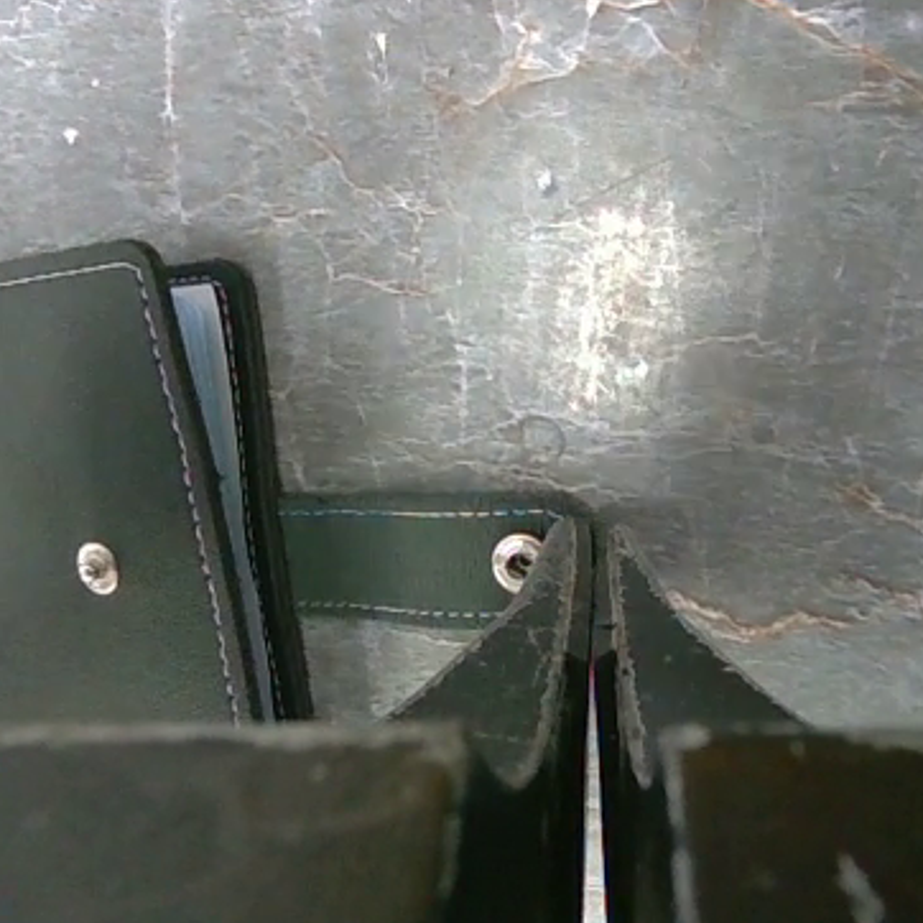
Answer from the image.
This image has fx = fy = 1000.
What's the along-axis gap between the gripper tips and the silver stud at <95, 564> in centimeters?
0.8 centimeters.
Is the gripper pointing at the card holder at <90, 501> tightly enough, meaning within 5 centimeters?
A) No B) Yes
A)
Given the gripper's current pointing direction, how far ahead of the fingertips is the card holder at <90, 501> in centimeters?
1.5 centimeters.
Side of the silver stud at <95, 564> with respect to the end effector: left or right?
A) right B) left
B)
